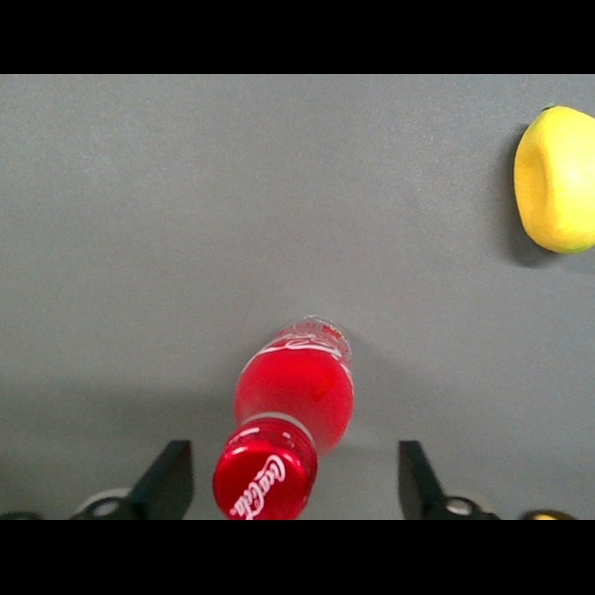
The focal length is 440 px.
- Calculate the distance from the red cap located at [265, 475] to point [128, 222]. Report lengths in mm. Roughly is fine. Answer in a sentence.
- The actual distance between the red cap located at [265, 475] and point [128, 222] is close to 242 millimetres.
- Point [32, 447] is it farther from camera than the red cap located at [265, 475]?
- Yes.
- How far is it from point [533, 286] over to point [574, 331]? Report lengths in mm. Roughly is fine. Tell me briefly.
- The distance from point [533, 286] to point [574, 331] is 41 millimetres.
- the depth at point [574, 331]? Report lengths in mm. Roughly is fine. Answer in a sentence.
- In this image, the depth of point [574, 331] is roughly 284 millimetres.
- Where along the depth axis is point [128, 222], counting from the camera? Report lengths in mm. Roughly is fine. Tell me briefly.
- The picture puts point [128, 222] at a depth of 307 millimetres.
